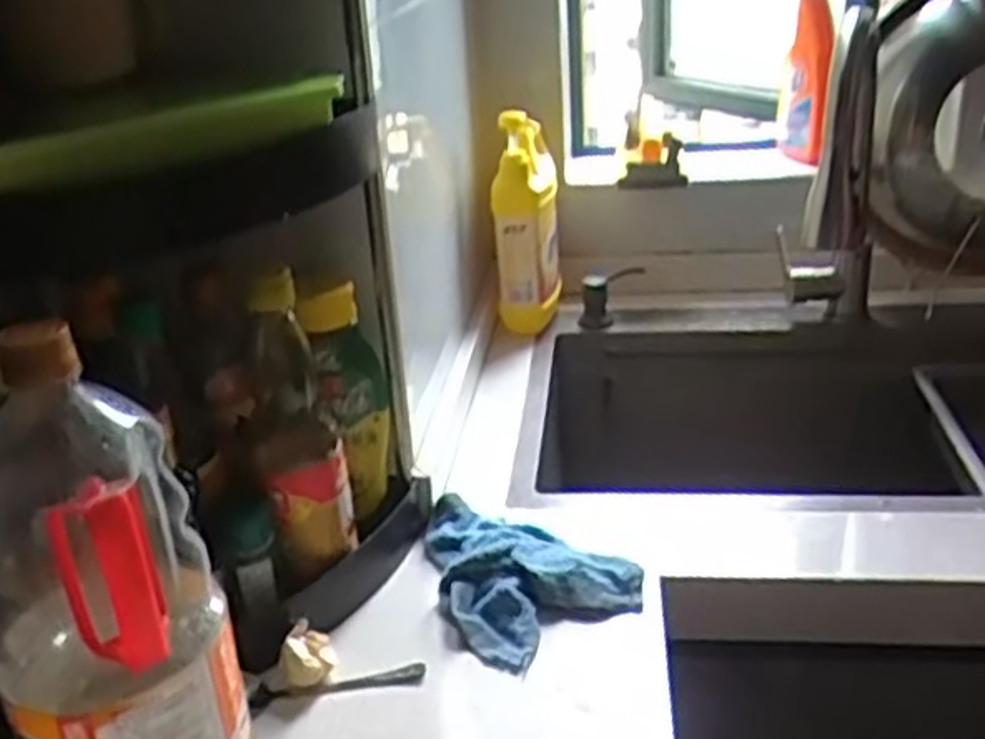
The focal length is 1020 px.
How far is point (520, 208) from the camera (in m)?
1.115
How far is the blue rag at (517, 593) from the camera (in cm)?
76.6
